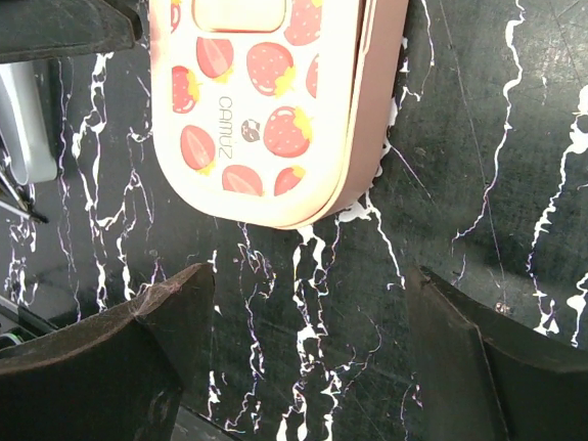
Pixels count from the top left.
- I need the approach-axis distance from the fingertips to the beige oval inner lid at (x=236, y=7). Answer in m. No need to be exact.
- Close to 0.11 metres.
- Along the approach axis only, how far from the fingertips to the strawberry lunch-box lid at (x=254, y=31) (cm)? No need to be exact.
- Around 10 centimetres to go.
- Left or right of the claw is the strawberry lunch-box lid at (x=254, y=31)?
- Left, as far as I can tell.
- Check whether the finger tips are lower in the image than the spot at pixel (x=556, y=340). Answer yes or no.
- No.
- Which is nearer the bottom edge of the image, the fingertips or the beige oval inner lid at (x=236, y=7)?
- The fingertips are nearer the bottom of the image than the beige oval inner lid at (x=236, y=7).
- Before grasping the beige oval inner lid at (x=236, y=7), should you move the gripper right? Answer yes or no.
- no
